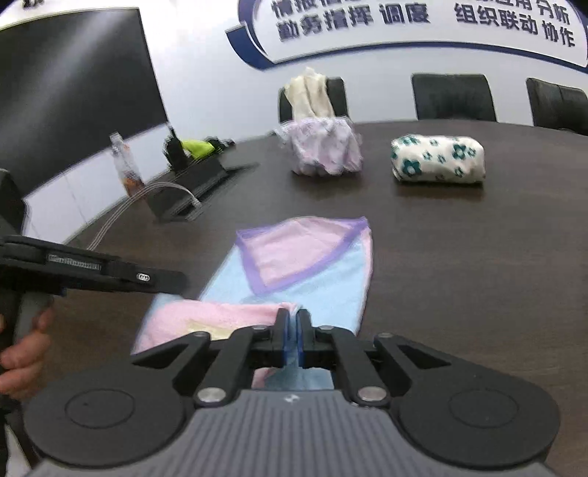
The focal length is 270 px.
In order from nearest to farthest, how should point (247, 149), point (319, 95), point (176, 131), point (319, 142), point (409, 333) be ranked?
point (409, 333), point (319, 142), point (247, 149), point (319, 95), point (176, 131)

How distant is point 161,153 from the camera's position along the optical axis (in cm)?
236.3

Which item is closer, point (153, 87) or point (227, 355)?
point (227, 355)

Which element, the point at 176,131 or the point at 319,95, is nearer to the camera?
the point at 319,95

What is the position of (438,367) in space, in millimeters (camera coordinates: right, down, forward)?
(44, 36, 68)

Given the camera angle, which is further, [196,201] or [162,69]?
[162,69]

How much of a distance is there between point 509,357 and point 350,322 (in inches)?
5.09

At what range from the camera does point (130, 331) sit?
0.253 meters

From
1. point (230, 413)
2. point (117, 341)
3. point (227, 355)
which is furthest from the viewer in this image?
point (117, 341)

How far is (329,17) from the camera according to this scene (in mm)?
1832

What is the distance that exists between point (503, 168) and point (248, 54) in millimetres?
2766

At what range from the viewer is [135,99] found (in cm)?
194.3

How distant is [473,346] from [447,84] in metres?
1.630

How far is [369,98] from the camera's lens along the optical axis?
7.228 ft

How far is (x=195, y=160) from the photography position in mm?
940

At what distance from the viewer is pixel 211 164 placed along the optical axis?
0.688m

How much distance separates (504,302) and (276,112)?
2.813 meters

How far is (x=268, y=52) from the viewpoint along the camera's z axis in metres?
2.213

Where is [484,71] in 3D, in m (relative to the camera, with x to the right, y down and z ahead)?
(1.715, -1.591, 1.622)

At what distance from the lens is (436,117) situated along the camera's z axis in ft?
4.178

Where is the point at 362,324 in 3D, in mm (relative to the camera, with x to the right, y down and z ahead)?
(54, 59, 205)

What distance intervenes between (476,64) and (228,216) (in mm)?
2634

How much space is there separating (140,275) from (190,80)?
127.80 inches
